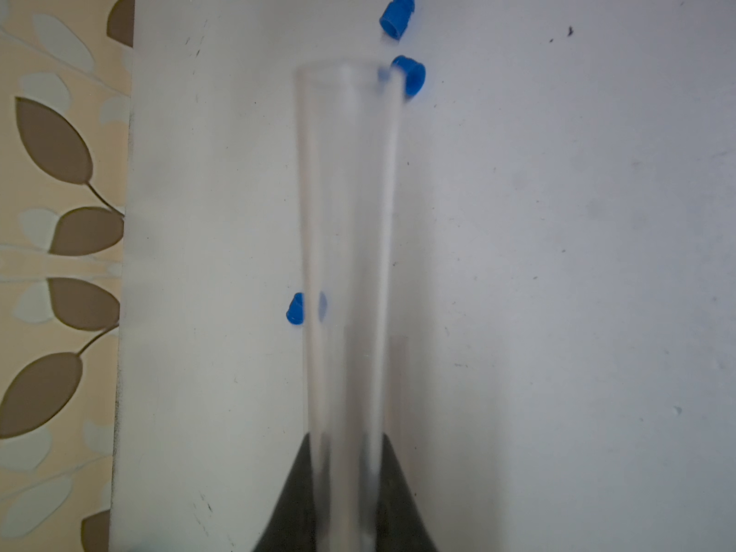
What depth does the camera see the spot at [53, 250] at?
41 cm.
What's the range from the camera to the spot at [584, 382]?
14 cm.
Which is the more faraway one, the spot at [233, 236] or the spot at [689, 145]?
The spot at [233, 236].
What's the z-distance of the spot at [572, 290] from the camera?
14 cm.
Any idea how far the spot at [584, 382] is from the spot at [572, 290]?
4 cm.
